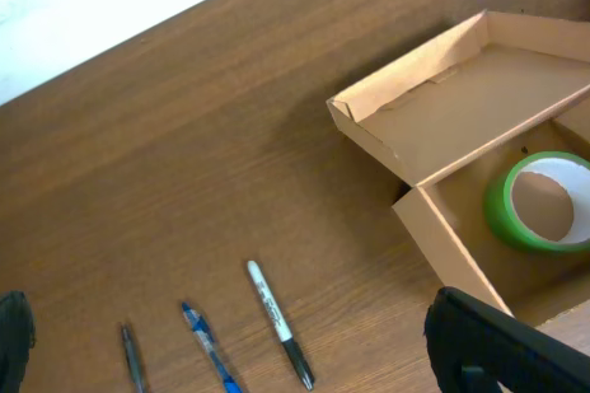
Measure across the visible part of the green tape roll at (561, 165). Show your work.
True size ≈ 9.1 cm
Edge pixels: (551, 151), (551, 251)
Apparent size = 251 − 151 = 100 px
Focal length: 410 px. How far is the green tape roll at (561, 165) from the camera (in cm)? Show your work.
Distance = focal length × true size ÷ apparent size = 410 × 9.1 ÷ 100 = 37.3 cm
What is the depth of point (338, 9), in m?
0.509
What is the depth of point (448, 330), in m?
0.086
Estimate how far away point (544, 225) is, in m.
0.404
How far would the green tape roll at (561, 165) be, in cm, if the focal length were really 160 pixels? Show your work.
Distance = focal length × true size ÷ apparent size = 160 × 9.1 ÷ 100 = 14.6 cm
